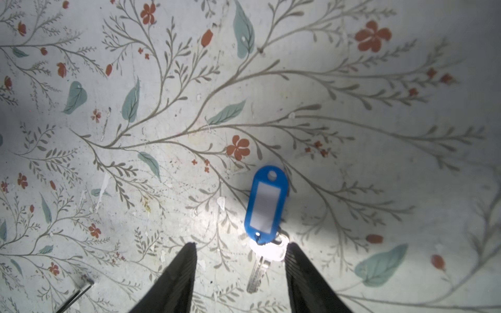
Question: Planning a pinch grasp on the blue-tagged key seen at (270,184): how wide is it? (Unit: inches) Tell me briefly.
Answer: The blue-tagged key seen at (270,184) is roughly 0.9 inches across.

